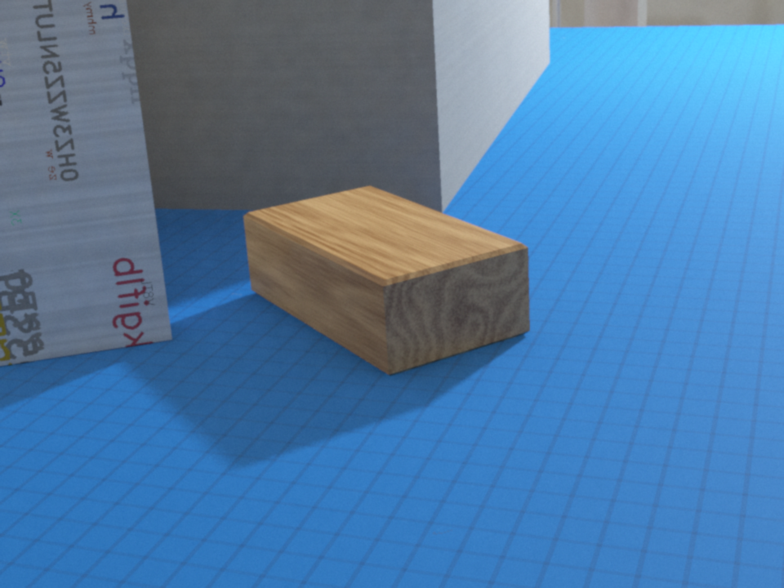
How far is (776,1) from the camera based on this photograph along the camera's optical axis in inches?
145.34

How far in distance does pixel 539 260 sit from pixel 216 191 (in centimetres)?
17.5

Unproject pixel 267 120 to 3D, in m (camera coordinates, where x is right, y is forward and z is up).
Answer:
(-0.058, 0.538, 0.080)

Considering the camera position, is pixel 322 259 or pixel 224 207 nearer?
pixel 322 259

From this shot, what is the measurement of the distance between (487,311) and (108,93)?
0.141 m

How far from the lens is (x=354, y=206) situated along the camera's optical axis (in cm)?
43.5

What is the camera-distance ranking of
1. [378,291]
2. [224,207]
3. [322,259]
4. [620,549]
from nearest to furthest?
[620,549] < [378,291] < [322,259] < [224,207]

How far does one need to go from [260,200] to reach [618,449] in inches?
11.14

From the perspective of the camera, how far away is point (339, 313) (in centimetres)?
38.6

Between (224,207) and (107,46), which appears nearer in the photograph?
(107,46)

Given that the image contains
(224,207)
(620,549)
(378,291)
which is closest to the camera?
(620,549)

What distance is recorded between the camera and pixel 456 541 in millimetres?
277

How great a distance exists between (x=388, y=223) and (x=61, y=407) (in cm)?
12.8

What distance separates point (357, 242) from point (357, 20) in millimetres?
157

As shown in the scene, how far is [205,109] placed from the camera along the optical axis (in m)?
0.544

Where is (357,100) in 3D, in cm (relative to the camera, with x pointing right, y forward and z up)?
(-1.6, 52.4, 8.7)

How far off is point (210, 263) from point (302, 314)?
0.289 feet

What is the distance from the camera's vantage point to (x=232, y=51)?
53.1 centimetres

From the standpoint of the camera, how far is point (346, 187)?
540mm

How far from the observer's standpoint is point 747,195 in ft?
1.741

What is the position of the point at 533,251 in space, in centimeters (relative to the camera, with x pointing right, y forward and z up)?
(5.8, 47.5, 1.8)

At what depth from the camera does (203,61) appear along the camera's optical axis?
0.536 m
